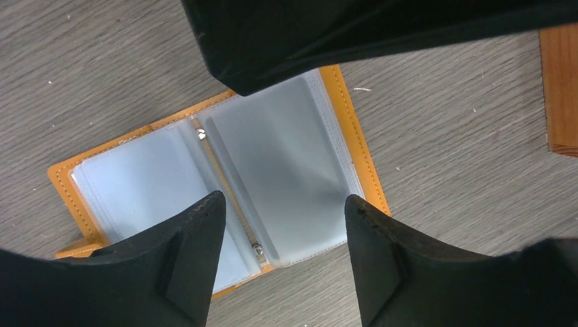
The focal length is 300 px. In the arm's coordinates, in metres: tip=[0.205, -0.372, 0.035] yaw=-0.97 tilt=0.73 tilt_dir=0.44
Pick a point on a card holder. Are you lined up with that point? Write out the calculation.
Card holder: at (270, 146)
Spot straight below the gripper: (282, 197)
Offset right in the image ≈ -0.006 m
Offset up in the image ≈ 0.027 m
Image right, in the arm's axes = (cos(yaw), sin(yaw)) = (cos(-0.97), sin(-0.97)) = (0.565, -0.825)
Image up, in the arm's axes = (-sin(yaw), cos(yaw)) = (0.825, 0.565)
Move = offset right · image right + offset up · image up = -0.006 · (0.565, -0.825) + 0.027 · (0.825, 0.565) = (0.019, 0.020) m
Goal = tip + move = (0.205, -0.372) + (0.019, 0.020) = (0.224, -0.352) m
Distance to move = √(0.019² + 0.020²) = 0.028 m
Lined up (within 0.02 m)? 0.028 ≥ 0.02, so no
